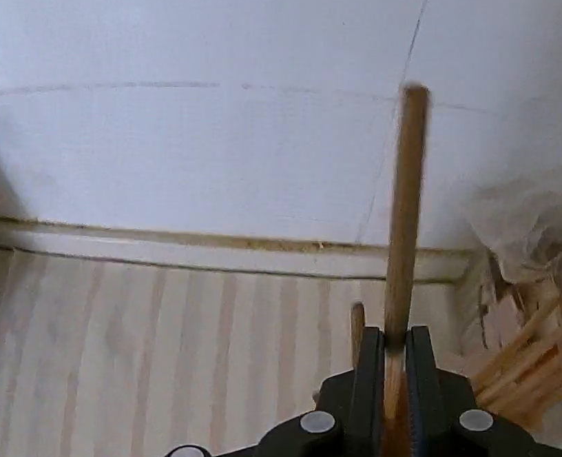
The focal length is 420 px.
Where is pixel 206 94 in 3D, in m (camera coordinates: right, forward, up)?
(-0.055, 0.279, 0.090)

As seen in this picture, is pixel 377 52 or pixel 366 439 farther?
pixel 377 52

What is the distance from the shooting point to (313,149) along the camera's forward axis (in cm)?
31.3

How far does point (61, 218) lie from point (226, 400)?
0.264m

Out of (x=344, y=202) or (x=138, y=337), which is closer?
(x=344, y=202)

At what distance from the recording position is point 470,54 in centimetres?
22.3

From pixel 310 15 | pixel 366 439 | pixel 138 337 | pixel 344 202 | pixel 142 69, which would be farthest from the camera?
pixel 138 337

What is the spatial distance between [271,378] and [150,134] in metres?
0.244

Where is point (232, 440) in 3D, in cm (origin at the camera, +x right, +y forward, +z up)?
(-5.5, 35.7, -19.2)

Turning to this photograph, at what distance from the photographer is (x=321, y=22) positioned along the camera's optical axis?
8.75 inches

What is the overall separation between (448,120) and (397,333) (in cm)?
20.2

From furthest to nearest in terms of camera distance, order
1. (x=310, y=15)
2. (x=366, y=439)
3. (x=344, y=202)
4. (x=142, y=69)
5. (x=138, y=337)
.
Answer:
1. (x=138, y=337)
2. (x=344, y=202)
3. (x=142, y=69)
4. (x=310, y=15)
5. (x=366, y=439)

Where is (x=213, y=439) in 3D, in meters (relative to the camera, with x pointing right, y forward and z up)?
(-0.072, 0.357, -0.192)

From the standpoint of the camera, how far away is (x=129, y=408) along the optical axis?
1.220 ft

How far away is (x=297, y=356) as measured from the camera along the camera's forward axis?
40.1cm

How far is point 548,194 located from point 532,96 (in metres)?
0.102

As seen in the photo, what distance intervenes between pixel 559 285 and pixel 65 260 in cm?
52.1

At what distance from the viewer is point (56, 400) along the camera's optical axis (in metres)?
0.372

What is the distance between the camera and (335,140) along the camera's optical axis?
302 mm

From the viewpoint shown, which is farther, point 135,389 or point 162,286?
point 162,286

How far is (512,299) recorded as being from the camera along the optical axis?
29.8 cm

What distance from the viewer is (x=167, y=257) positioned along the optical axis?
0.445 m

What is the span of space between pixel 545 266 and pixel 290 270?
251 mm
